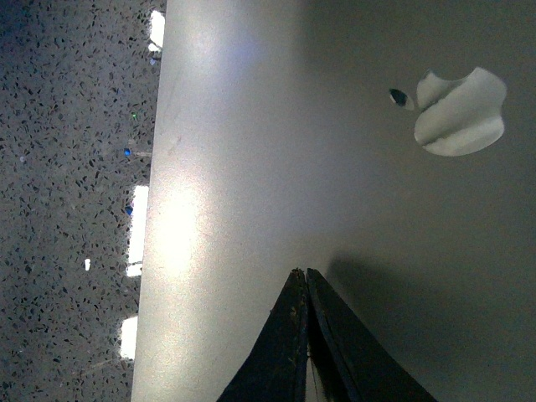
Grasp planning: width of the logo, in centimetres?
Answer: 2.5 cm.
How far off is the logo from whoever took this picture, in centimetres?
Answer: 10.7 cm.
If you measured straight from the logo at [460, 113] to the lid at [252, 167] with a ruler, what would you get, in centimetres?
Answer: 7.0 cm.
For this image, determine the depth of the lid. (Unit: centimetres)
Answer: 11.5 cm.
